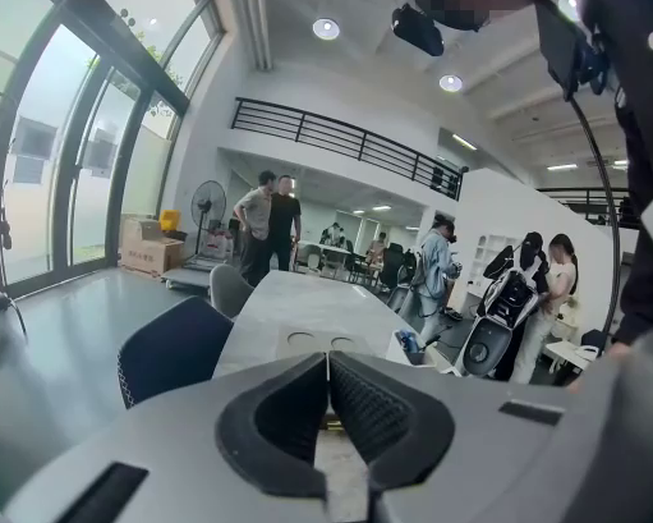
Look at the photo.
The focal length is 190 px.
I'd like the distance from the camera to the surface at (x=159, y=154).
2.15 meters

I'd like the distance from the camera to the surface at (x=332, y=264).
4.26 meters

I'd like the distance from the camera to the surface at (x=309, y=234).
7.99 meters

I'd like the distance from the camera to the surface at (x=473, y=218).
3.95 meters

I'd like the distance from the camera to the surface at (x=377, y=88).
3.74 meters

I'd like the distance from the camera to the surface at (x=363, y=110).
3.84 meters

